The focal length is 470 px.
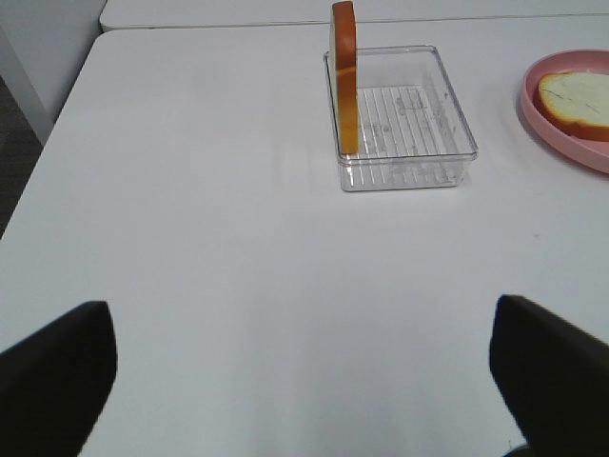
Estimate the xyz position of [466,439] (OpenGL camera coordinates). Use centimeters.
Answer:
(11.3, -16.0, -32.8)

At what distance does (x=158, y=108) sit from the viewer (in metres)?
0.574

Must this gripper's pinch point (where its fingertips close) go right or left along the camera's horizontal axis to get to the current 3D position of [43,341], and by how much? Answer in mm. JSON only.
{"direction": "left", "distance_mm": 52}

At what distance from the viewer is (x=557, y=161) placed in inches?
19.82

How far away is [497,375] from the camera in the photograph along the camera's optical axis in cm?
11.8

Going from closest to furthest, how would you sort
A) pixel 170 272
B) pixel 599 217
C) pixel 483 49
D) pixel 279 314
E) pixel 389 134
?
pixel 279 314 → pixel 170 272 → pixel 599 217 → pixel 389 134 → pixel 483 49

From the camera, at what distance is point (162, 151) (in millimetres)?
523

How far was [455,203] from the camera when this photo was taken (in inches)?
18.46

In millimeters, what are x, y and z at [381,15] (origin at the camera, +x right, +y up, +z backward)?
(118, 288, -709)

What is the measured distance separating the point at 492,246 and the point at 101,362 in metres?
0.390

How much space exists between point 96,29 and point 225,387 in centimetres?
59.1

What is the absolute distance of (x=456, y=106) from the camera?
489 millimetres

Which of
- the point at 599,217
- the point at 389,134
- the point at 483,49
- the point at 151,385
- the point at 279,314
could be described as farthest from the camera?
the point at 483,49

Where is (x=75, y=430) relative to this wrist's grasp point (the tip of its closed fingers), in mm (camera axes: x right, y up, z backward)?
(-49, -16, 19)

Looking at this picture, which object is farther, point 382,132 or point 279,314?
point 382,132

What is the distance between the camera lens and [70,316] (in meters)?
0.107

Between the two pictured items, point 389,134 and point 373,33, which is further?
point 373,33

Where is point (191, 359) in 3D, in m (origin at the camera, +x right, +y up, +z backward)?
(-0.087, -0.118, -0.368)

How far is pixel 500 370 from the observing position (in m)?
0.117

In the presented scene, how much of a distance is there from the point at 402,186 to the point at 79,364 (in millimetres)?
407

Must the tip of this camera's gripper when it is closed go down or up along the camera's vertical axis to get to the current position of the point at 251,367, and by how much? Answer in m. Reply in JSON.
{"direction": "down", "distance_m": 0.091}

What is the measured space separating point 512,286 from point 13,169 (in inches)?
58.41

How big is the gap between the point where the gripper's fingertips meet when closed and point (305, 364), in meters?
0.259

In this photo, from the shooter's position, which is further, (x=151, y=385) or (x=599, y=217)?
(x=599, y=217)

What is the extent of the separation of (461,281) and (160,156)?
1.103ft

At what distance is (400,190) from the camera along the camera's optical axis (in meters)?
0.480

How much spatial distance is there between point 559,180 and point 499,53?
235 mm
